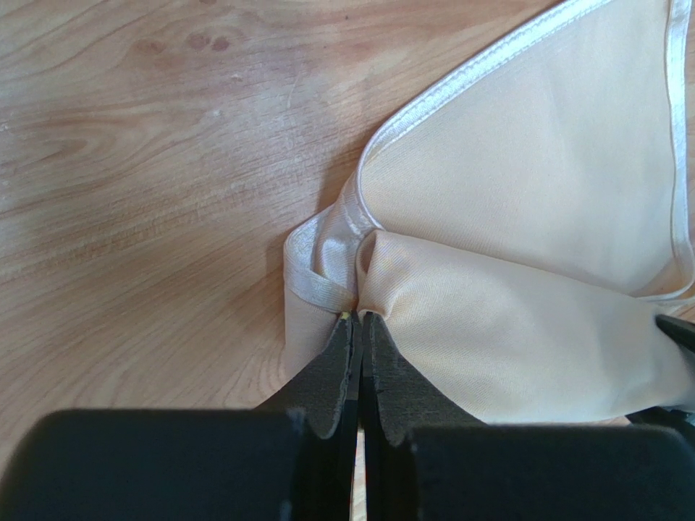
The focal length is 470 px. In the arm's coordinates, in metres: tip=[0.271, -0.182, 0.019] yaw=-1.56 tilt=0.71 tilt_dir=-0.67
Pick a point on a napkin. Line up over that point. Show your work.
Napkin: pixel (548, 196)
Going straight down, the gripper lands at: (343, 308)
Gap right in the picture ≈ 0.092 m
Gap up in the picture ≈ 0.031 m
Picture right, in the arm's axes = (cos(yaw), sin(yaw)) = (cos(-1.56), sin(-1.56)) = (0.011, -1.000)
Picture up, in the arm's axes = (-sin(yaw), cos(yaw)) = (1.000, 0.011)
Move = gap right * picture right + gap up * picture up = 0.092 * (0.011, -1.000) + 0.031 * (1.000, 0.011) = (0.032, -0.092) m
New position = tip + move = (0.271, -0.182) + (0.032, -0.092) = (0.303, -0.274) m
Length of the move = sqrt(0.032^2 + (-0.092)^2) = 0.097 m
Lined up to begin with (within 0.02 m)? 0.097 >= 0.02, so no
